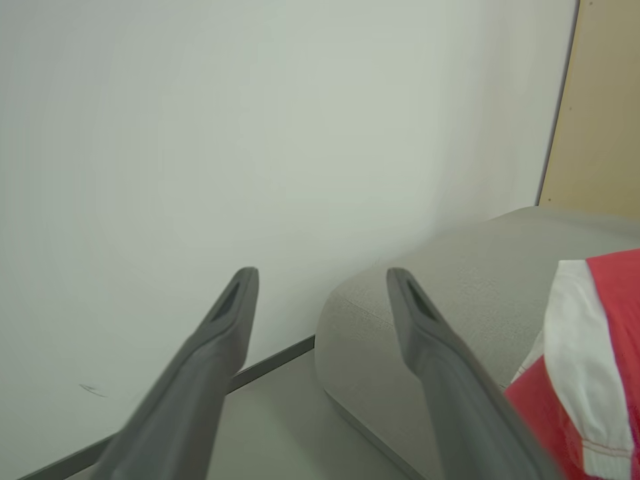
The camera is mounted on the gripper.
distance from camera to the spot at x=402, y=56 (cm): 90.4
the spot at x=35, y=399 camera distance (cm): 57.6
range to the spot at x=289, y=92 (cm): 74.1
